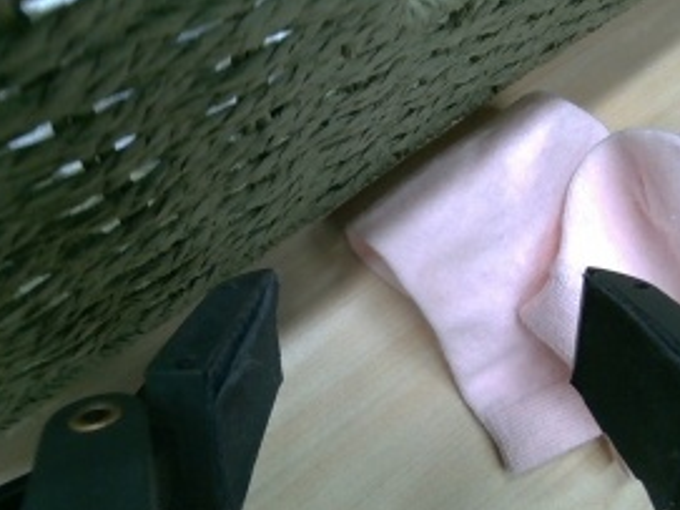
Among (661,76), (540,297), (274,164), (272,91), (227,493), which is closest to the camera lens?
(227,493)

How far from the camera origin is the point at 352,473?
0.150 m

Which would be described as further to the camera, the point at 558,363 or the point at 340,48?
the point at 558,363

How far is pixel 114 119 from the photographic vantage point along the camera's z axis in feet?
0.252

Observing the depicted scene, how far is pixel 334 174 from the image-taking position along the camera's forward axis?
14.9 cm

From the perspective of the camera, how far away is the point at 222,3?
0.072 metres

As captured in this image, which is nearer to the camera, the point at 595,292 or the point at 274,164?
the point at 595,292

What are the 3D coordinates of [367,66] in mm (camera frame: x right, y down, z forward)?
(6, -38, 111)

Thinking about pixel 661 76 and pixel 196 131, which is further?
pixel 661 76

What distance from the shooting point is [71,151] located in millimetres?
77

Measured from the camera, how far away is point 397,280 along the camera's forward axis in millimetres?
152

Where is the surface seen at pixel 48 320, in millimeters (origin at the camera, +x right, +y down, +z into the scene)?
(-57, 13, 111)

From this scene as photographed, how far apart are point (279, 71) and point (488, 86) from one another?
0.102 m

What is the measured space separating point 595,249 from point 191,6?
0.120m

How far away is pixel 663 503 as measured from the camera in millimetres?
72

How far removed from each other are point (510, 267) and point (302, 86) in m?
0.080

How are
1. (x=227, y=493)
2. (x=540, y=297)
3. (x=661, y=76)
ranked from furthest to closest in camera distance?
(x=661, y=76)
(x=540, y=297)
(x=227, y=493)

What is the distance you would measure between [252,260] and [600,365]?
10.0 cm

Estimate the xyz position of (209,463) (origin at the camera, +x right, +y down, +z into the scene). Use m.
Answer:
(-0.017, 0.027, 0.071)

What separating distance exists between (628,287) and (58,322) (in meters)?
0.109

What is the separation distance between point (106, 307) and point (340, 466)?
7.5cm

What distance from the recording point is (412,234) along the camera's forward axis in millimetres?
151

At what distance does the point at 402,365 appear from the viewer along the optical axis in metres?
0.160
